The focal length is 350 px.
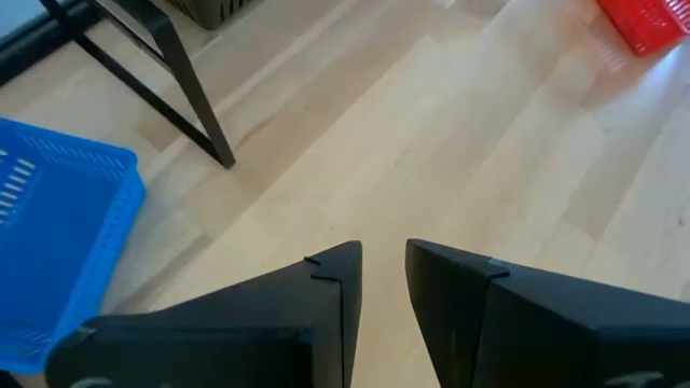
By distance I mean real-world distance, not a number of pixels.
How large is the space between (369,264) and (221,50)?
26.4cm

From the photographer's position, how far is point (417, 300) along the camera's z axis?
8.6 cm

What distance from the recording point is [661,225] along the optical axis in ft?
1.283

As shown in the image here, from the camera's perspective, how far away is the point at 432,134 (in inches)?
14.61

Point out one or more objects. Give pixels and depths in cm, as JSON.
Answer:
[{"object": "blue basket", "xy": [54, 248], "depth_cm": 27.7}]

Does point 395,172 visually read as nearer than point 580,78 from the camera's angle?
Yes

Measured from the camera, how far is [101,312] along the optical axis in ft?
0.881

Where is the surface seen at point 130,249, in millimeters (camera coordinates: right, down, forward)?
(-179, 42, 285)

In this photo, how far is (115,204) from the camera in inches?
9.84

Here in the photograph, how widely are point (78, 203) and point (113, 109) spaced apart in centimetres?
9.3

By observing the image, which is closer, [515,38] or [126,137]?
[126,137]

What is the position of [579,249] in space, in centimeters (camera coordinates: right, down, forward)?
(24.3, 5.4, 36.3)

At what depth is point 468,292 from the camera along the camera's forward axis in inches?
2.70

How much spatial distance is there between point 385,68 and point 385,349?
28.8 cm

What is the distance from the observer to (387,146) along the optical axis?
35.8cm

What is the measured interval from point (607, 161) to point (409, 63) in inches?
10.19

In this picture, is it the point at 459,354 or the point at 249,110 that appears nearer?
the point at 459,354

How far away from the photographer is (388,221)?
0.334m
